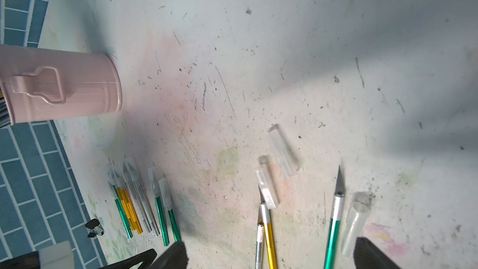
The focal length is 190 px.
Operator: I'm teleoperating. How do I nudge the gripper in its own frame to get to the silver knife at x=258, y=256?
a. 0.9 centimeters to the left, 11.8 centimeters down, 7.4 centimeters forward
b. 0.9 centimeters to the left, 11.8 centimeters up, 7.4 centimeters forward
Robot: a.
Operator: How long is a straight line from the fingertips to the bare green knife at x=332, y=227?
a. 13.5 centimeters
b. 8.2 centimeters
c. 3.1 centimeters
d. 5.0 centimeters
Robot: b.
